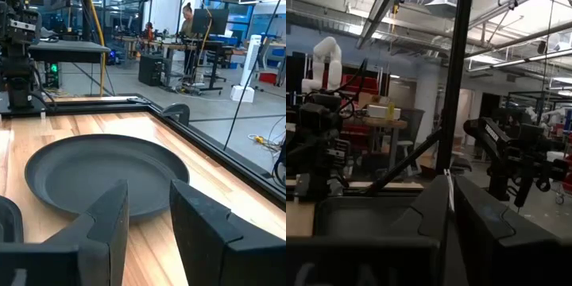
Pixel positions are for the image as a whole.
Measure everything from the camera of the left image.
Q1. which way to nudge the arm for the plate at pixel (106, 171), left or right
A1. left

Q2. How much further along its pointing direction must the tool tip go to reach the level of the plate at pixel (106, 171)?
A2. ~30.4 cm

